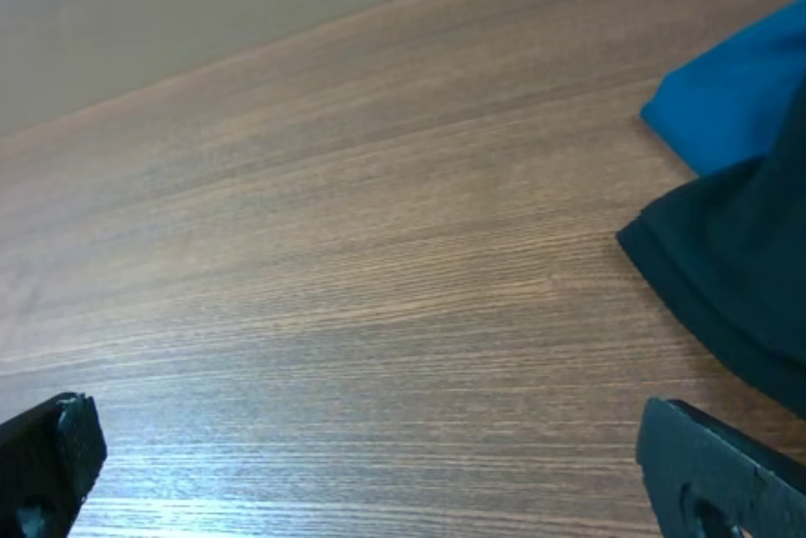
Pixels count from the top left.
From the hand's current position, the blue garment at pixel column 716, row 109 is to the right.
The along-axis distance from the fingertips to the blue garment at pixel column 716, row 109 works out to 195 millimetres.
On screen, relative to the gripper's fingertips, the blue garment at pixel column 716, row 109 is higher.
